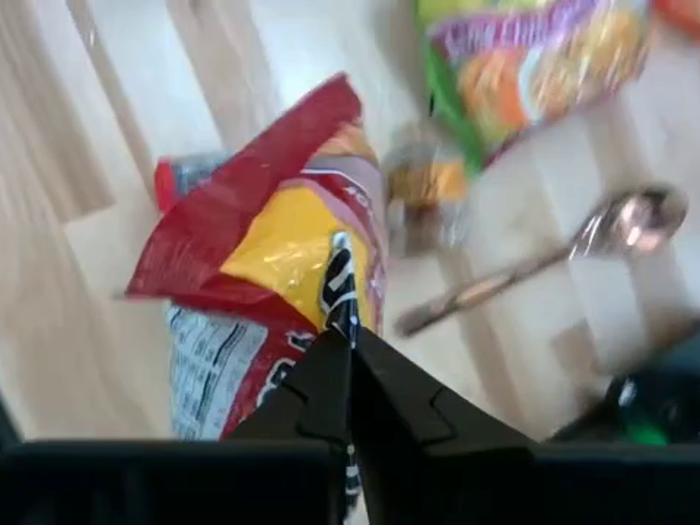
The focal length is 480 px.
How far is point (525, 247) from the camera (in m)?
0.292
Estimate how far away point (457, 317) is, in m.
0.280
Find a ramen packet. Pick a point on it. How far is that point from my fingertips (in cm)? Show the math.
Where the fingertips would meet: pixel (351, 345), depth ≈ 10.9 cm
Ramen packet: pixel (527, 57), depth ≈ 24.7 cm
Ahead = object depth − fingertip depth = 24.7 − 10.9 = 13.8 cm
Right of the fingertips ≈ 10.6 cm
Down from the fingertips ≈ -12.7 cm
Distance = √(ahead² + right² + down²) = √(13.8² + 10.6² + (-12.7)²) = 21.5 cm
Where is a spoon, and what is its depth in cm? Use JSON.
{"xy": [630, 226], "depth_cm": 29.7}
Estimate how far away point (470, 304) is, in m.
0.282
